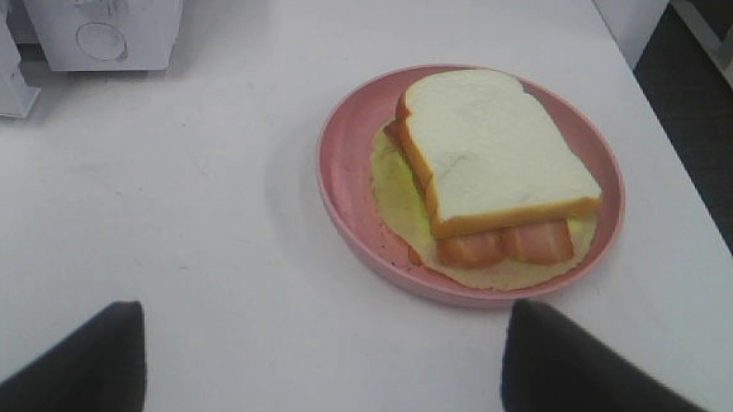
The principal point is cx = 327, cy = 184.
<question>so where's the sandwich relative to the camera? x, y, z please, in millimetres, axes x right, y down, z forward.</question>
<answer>(96, 0, 397)</answer>
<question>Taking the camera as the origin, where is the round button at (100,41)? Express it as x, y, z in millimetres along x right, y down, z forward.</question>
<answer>(-172, -108, 483)</answer>
